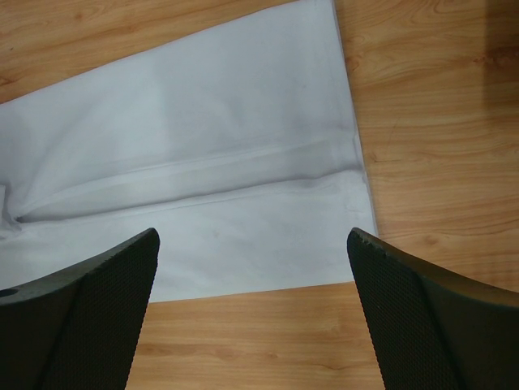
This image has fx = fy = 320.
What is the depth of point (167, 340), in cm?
33.0
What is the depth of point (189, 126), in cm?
28.2
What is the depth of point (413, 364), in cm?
8.9
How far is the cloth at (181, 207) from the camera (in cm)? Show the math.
Physical span: about 23.7 cm
Opposite edges: (163, 45), (192, 297)
Span in the image = sqrt((192 - 163)^2 + (297 - 45)^2) = 254 px
Depth = focal length * physical span / span in the image = 320 * 23.7 / 254 = 29.9 cm
